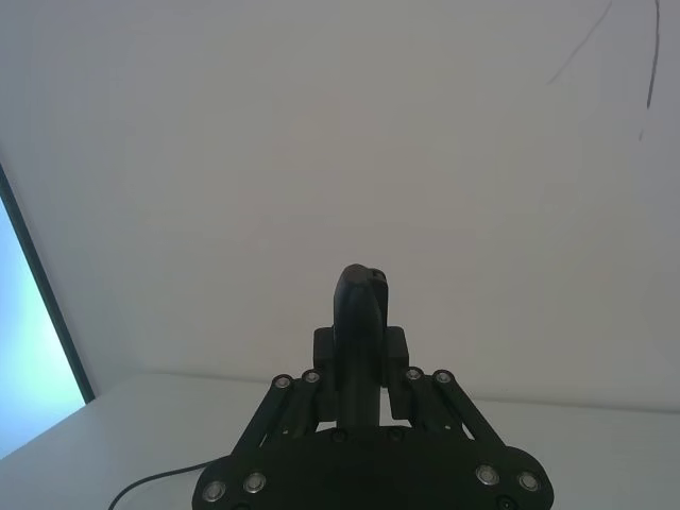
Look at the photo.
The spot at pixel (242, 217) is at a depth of 54.7 centimeters.
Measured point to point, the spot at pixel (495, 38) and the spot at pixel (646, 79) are 13.3 centimeters apart.
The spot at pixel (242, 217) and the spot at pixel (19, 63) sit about 39.9 centimeters from each other.
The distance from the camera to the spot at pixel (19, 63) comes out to 58.8 centimeters.
